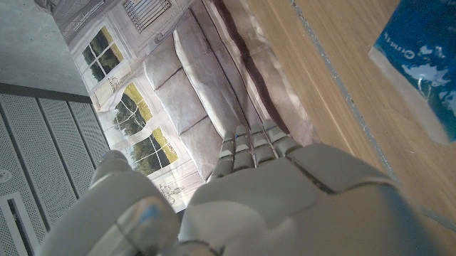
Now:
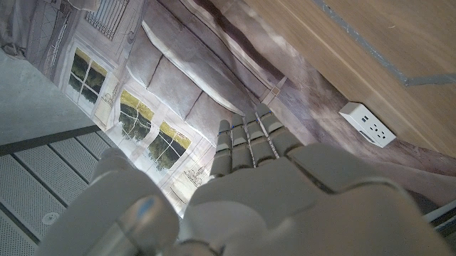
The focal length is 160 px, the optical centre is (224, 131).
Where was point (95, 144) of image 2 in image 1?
[83, 115]
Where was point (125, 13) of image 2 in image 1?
[162, 15]
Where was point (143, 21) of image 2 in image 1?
[175, 30]
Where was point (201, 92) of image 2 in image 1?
[206, 116]
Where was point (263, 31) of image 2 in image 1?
[283, 86]
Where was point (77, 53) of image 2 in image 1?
[102, 30]
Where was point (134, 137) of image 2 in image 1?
[123, 129]
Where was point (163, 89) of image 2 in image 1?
[170, 97]
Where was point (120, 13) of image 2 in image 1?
[157, 14]
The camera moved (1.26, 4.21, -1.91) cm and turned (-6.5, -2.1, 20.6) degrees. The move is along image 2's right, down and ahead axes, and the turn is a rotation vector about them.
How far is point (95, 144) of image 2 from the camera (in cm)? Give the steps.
Same point in image 1: (83, 115)
Lens distortion: small
Corrected for the turn = (83, 115) rotated by (6.5, 2.1, -20.6) degrees = (93, 146)
Parallax in x = 93 - 95 = -2 px, too small to triangulate
Depth by eye: about 151.4 cm
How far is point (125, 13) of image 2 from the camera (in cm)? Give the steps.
Same point in image 1: (162, 15)
Lens distortion: small, but non-square pixels can throw off triangulation
Depth by eye: about 66.3 cm
